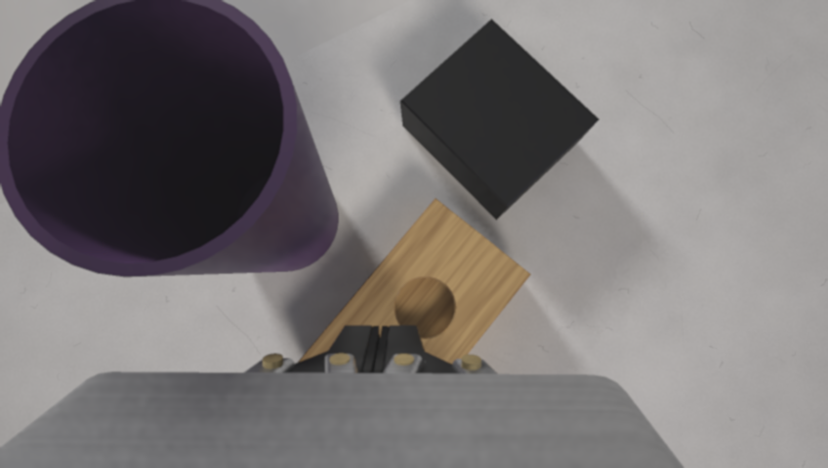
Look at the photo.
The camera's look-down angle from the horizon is 81°.
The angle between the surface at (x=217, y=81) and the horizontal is 85°.
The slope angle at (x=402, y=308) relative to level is 0°.
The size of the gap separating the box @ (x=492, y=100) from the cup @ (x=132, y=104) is 4.2 cm.
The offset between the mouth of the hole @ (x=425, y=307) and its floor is 1.0 cm.
